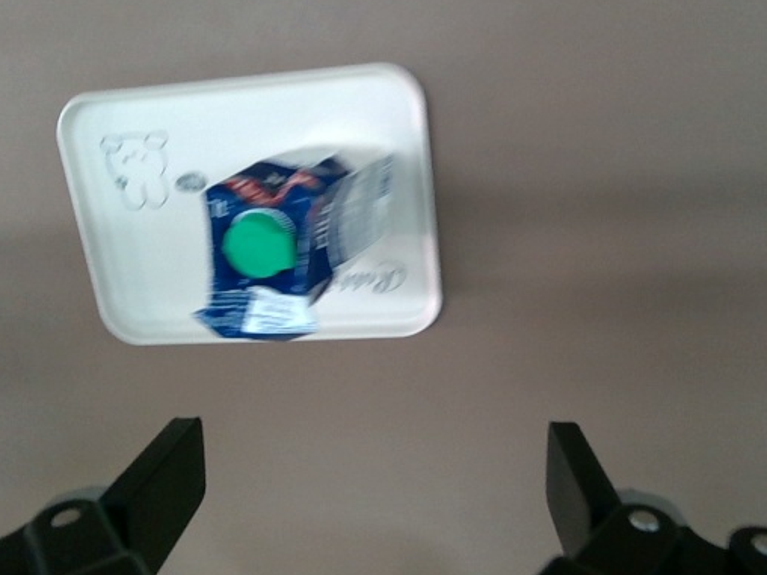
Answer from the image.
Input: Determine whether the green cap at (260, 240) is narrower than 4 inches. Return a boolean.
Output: True
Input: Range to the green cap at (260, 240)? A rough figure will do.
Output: Close to 32 centimeters.
